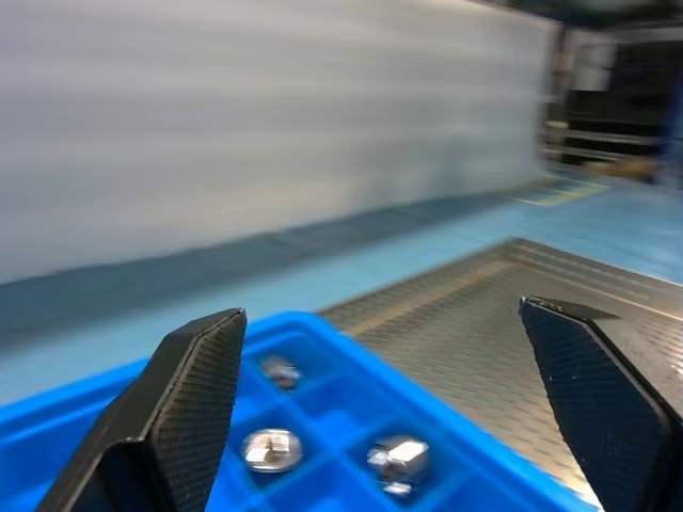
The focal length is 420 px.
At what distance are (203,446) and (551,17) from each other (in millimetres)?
1118

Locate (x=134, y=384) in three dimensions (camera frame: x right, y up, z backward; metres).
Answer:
(-0.034, -0.021, -0.070)

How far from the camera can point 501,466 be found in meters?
0.215

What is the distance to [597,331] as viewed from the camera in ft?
0.256

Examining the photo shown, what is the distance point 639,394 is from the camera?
6.4 centimetres

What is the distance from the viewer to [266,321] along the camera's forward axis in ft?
1.080

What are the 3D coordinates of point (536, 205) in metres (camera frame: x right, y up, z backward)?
(0.437, 0.119, -0.944)

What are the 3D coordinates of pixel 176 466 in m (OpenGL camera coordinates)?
(-0.026, -0.033, -0.066)

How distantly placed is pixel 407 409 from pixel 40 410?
0.211 meters

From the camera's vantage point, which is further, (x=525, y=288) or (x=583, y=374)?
(x=525, y=288)

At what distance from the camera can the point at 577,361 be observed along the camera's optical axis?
0.079 metres

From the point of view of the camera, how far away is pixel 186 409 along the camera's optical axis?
7.0cm

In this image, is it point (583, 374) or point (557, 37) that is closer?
point (583, 374)

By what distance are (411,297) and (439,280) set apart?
0.212 ft

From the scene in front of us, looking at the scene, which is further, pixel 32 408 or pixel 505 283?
pixel 505 283

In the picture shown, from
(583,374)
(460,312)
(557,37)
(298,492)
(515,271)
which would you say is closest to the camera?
(583,374)

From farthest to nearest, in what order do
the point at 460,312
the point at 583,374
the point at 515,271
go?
the point at 515,271 → the point at 460,312 → the point at 583,374

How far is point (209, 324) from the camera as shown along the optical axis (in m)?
0.088

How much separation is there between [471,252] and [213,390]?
25.69 inches

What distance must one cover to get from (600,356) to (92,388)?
262 mm

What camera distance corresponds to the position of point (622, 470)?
68 millimetres

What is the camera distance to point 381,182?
32.66 inches
